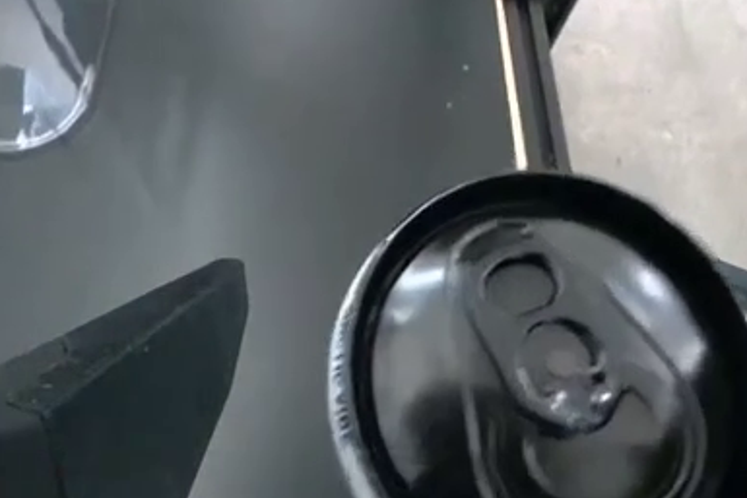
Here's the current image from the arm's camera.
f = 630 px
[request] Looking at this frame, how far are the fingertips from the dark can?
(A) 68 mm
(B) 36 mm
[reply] B
